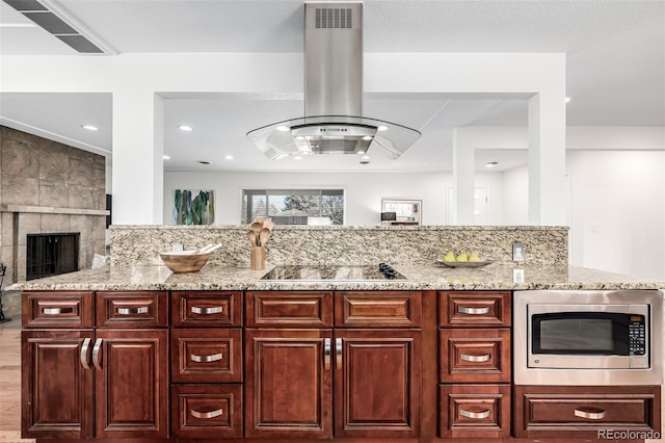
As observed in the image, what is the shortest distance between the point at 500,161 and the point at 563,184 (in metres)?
5.02

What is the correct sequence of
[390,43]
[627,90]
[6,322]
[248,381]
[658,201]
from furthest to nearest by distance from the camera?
[658,201] → [6,322] → [627,90] → [390,43] → [248,381]

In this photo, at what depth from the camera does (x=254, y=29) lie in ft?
7.68

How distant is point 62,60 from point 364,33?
6.82 ft

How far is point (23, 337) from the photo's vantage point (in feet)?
5.88

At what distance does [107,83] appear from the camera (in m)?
2.65

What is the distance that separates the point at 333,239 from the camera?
8.44 feet

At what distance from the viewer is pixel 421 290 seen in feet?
5.98

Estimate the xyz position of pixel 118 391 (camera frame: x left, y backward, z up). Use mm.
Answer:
(987, -1790, -785)

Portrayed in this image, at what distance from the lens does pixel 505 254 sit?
255 centimetres

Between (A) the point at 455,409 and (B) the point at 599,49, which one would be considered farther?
(B) the point at 599,49

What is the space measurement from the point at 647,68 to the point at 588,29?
3.81 feet

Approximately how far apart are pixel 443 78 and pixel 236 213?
6728mm

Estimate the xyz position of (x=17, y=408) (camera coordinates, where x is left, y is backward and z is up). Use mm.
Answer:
(1947, -2391, -1151)

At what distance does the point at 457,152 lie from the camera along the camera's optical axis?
186 inches

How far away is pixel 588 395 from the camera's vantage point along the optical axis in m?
1.81

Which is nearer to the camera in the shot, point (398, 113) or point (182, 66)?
point (182, 66)

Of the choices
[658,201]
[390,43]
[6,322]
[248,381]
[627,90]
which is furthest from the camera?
[658,201]

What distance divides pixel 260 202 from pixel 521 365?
7.50 metres

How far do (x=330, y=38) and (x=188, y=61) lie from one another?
1.14 meters

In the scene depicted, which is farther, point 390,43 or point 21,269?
point 21,269

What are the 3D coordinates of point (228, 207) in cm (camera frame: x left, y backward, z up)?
(233, -865, 31)

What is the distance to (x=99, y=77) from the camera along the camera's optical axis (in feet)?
8.71
